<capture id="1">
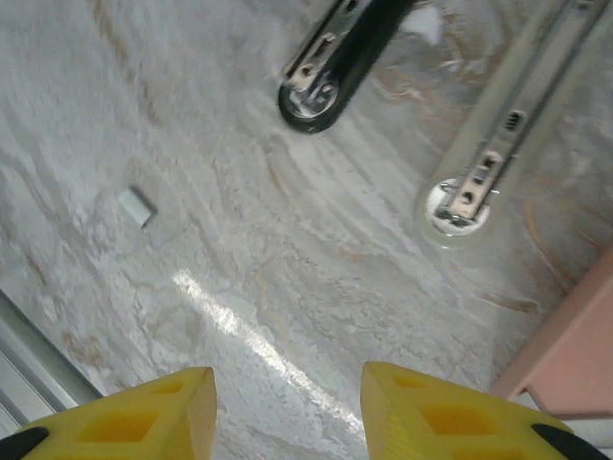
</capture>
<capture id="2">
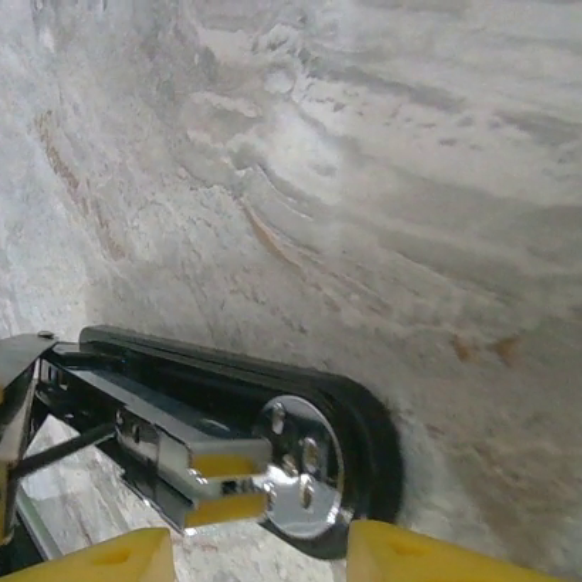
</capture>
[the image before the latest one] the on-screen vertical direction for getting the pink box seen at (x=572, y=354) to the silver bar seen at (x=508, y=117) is up
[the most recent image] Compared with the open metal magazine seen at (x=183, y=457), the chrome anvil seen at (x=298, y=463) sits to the right in the photo.
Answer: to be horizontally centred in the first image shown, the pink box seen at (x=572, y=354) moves left.
